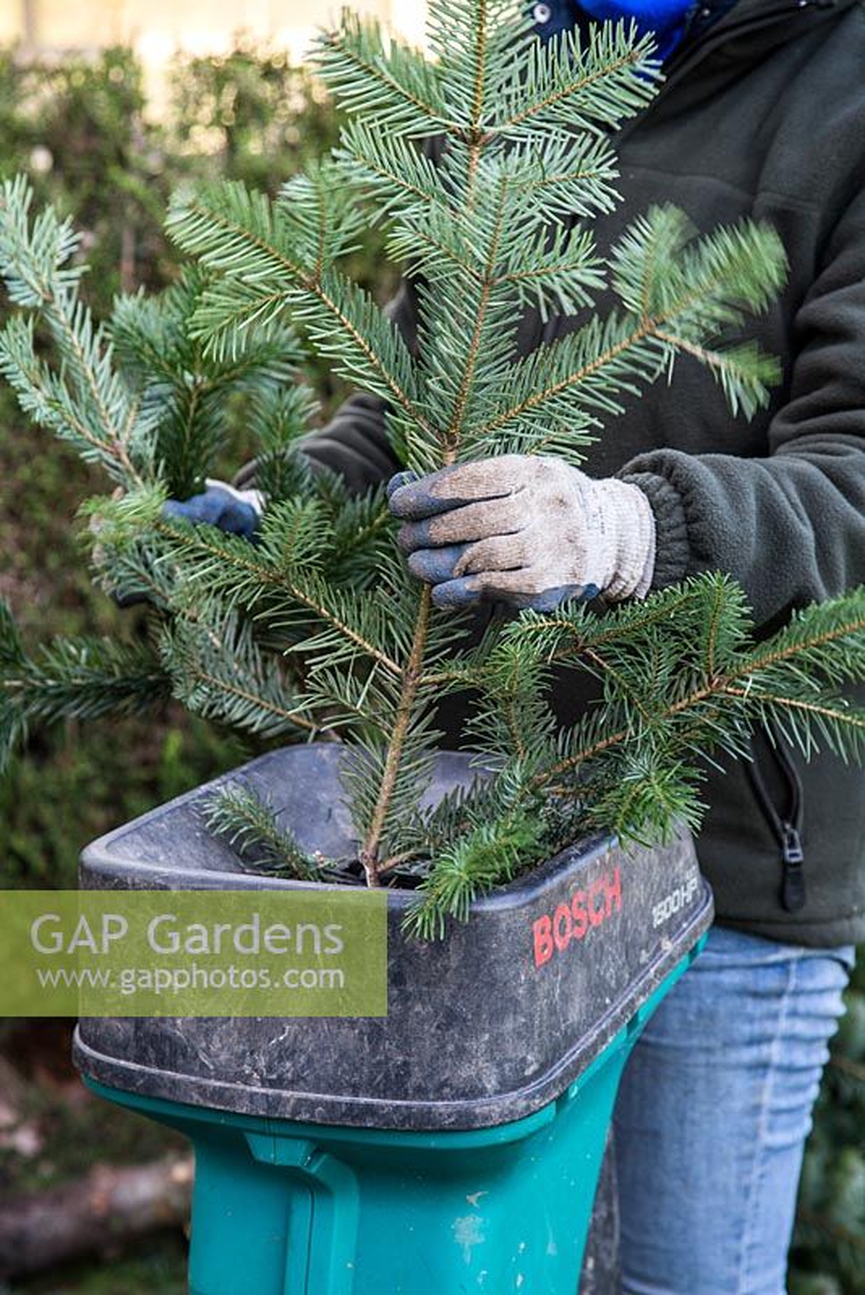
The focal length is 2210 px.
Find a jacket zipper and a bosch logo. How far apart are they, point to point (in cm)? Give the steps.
Jacket zipper: pixel (784, 823), depth ≈ 176.9 cm
Bosch logo: pixel (577, 917), depth ≈ 141.2 cm
Difference across the image ≈ 19.2 cm
Depth difference = 176.9 - 141.2 = 35.7 cm
Straight-line distance = √(difference across the image² + depth difference²) = √(19.2² + 35.7²) = 40.5 cm
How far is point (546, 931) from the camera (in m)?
1.375
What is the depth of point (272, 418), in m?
1.725
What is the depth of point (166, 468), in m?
1.690
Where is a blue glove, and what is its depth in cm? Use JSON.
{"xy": [524, 533], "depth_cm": 135.9}
